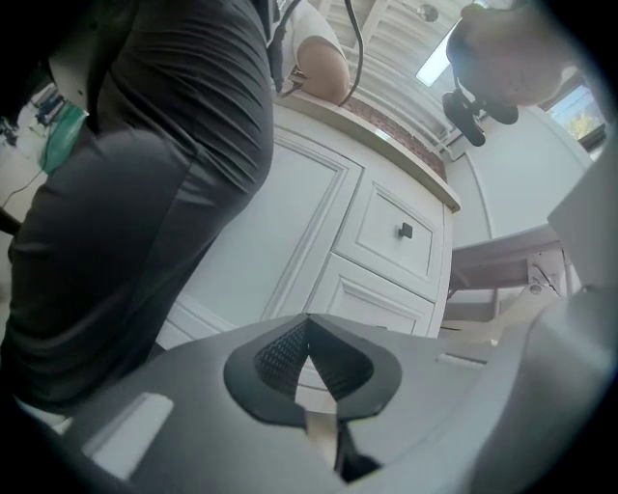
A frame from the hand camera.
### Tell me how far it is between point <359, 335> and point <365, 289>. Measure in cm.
17.8

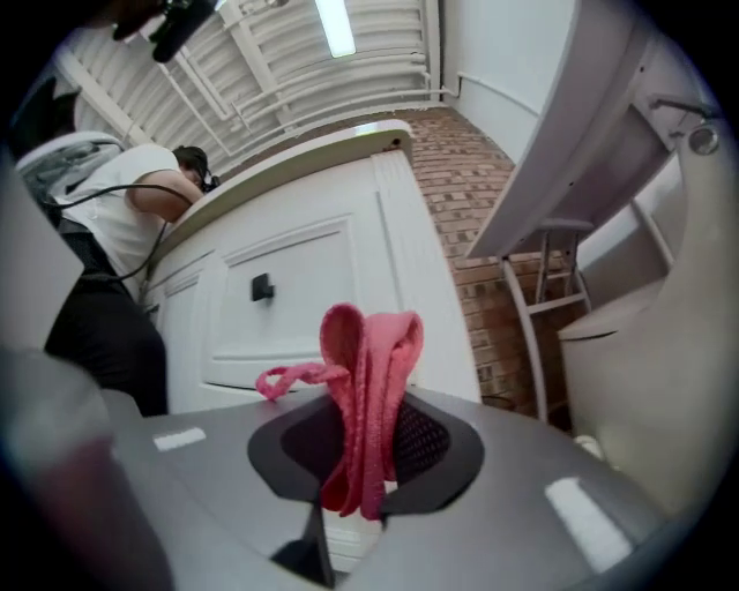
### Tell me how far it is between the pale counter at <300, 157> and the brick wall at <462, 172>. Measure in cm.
99.4

